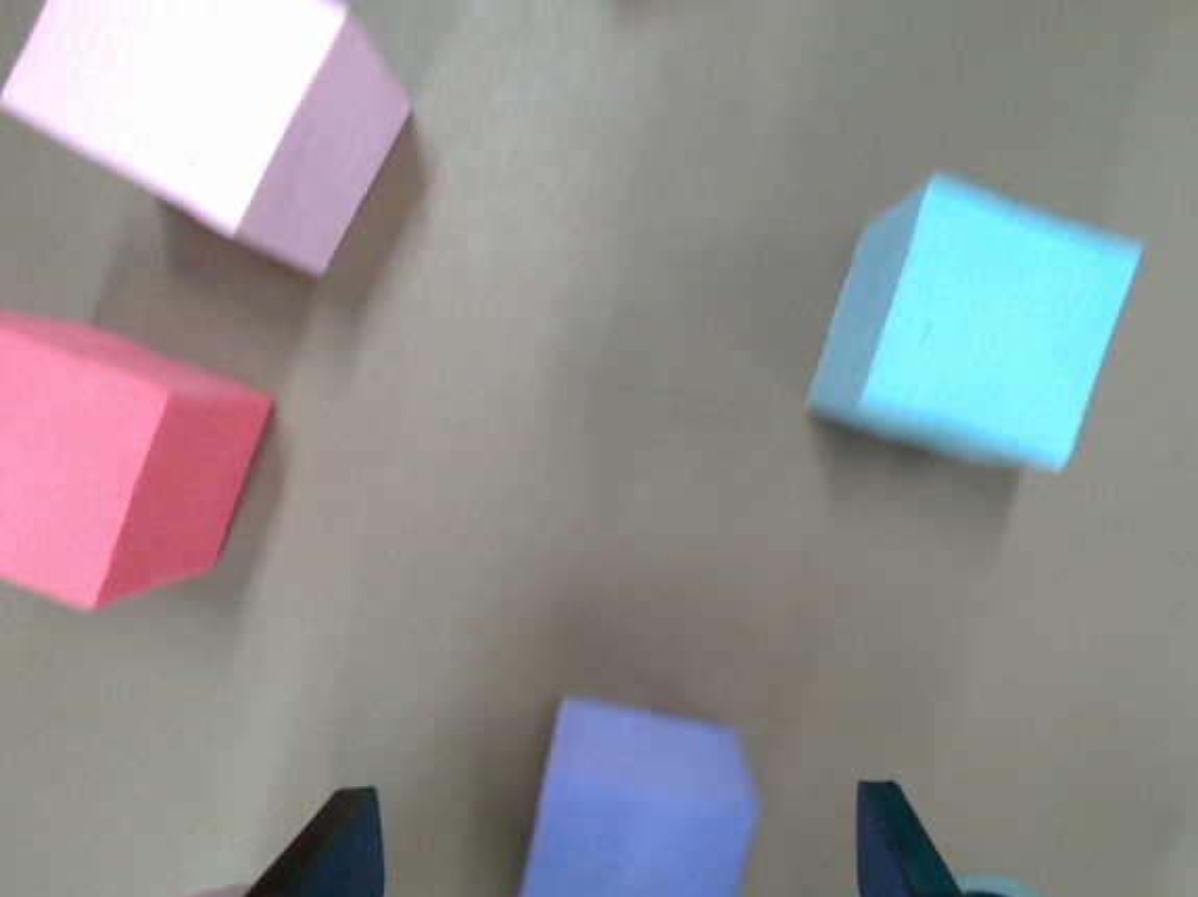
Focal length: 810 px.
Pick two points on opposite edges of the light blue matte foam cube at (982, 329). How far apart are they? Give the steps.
Real size ≈ 7.7 cm
Opposite edges: (846, 283), (1099, 369)
Size in the image = √((1099 - 846)² + (369 - 283)²) = 267 px
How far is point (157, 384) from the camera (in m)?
0.202
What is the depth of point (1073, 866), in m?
0.292
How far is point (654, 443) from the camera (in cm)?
26.6
